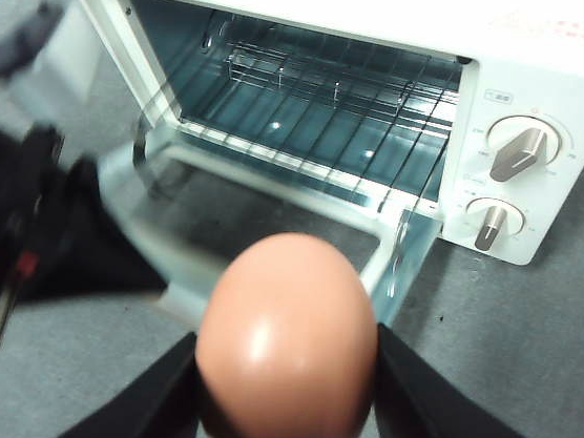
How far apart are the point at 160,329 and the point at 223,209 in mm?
127

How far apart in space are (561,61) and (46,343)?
42.3cm

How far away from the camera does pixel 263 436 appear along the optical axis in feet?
0.297

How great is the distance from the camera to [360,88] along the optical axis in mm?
475

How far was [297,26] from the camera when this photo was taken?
28.6 cm

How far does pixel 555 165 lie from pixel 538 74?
0.059 meters

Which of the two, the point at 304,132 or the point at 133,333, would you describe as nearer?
the point at 133,333

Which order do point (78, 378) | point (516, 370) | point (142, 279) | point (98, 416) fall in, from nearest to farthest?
point (98, 416), point (142, 279), point (516, 370), point (78, 378)

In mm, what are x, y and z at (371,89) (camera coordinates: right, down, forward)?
(78, -127, 472)

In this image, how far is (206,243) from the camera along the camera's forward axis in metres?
0.439

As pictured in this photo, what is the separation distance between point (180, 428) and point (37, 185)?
7.30 inches

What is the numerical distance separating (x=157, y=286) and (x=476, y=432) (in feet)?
0.761

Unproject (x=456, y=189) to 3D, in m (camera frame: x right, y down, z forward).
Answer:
(0.111, -0.020, 0.324)

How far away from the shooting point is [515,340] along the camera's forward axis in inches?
13.90

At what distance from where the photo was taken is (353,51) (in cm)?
48.5

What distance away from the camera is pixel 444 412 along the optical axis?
8.0cm

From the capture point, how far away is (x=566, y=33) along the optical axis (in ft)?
0.756

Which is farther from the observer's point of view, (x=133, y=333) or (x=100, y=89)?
(x=100, y=89)

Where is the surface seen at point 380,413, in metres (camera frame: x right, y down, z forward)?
(0.019, 0.042, 0.103)

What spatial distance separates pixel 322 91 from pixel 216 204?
0.514 feet

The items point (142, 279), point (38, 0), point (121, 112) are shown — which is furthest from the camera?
point (38, 0)

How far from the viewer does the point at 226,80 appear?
51.4 cm

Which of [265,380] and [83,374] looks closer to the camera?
[265,380]
